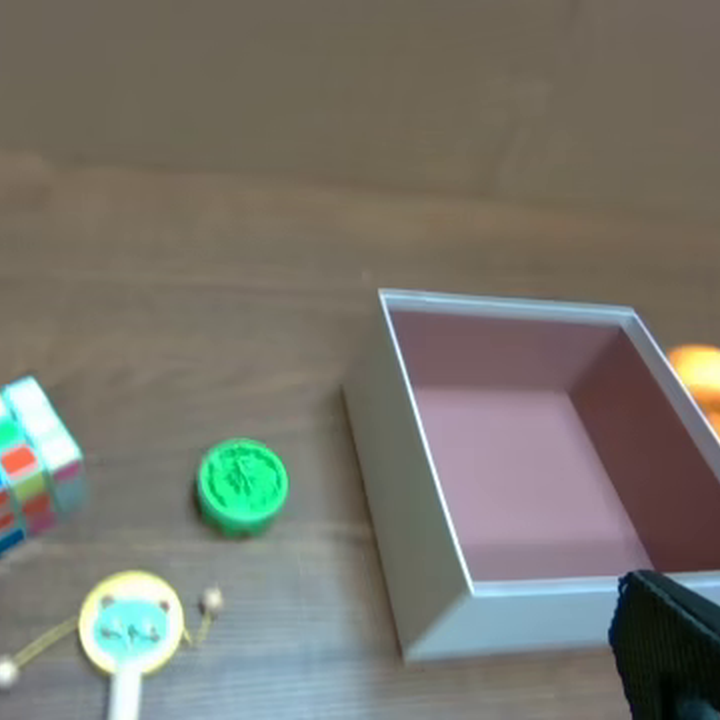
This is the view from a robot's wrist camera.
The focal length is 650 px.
Comparing how far the colour cube and the green disc are from the camera, the nearer is the colour cube.
In reality, the green disc is 0.051 meters wide.
The real-world distance between the colour cube at pixel x=11, y=461 and the green disc at pixel x=243, y=487 is approximately 0.124 meters.
